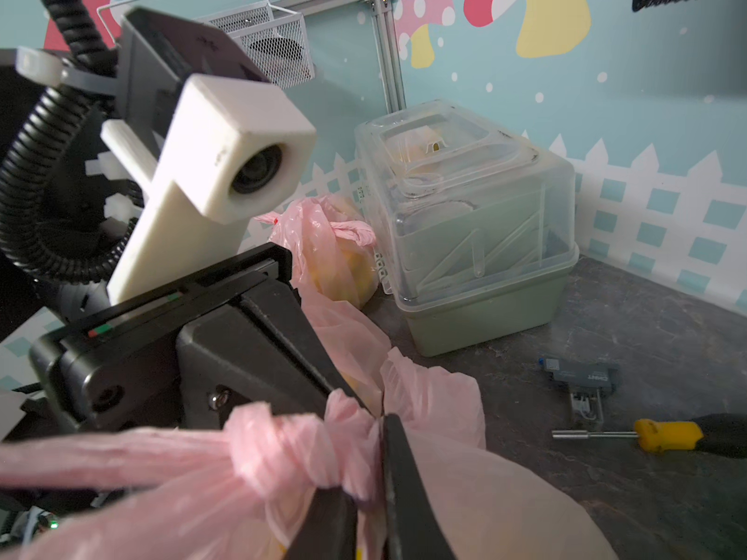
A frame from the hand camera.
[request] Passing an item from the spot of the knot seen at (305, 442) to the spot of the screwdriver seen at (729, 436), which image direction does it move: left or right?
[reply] right
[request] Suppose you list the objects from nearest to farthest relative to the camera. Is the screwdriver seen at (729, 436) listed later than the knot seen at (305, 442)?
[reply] yes
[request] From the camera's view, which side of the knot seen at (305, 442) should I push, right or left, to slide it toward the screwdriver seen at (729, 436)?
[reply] left
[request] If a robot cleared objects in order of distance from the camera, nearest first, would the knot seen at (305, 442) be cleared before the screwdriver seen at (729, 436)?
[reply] yes
